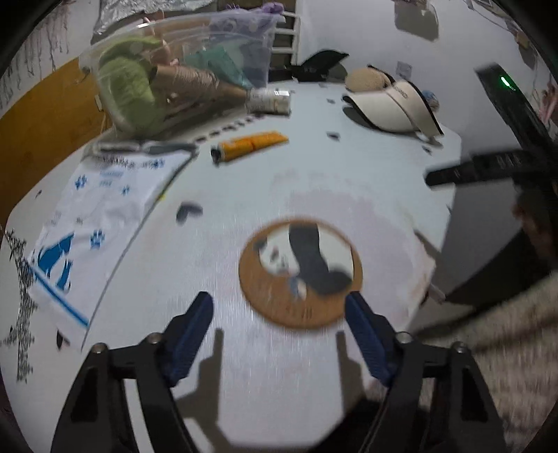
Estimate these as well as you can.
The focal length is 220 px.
Input: the depth at the spot at pixel (253, 409), in cm?
Output: 10.5
Input: Identify whichever of the spot at pixel (365, 114) and the spot at pixel (246, 355) lies farther from the camera.
Output: spot at pixel (365, 114)
Input: For this image, is the spot at pixel (289, 260) less than 30 cm away from the camera? Write 1 for yes and 0 for no.
Output: 1
Input: The spot at pixel (377, 209) is less than 30 cm from camera, true? Write 1 for yes and 0 for no.
Output: 1
Input: I'm trying to tell which is farther from the camera, the spot at pixel (248, 91) or the spot at pixel (125, 96).
Output: spot at pixel (248, 91)
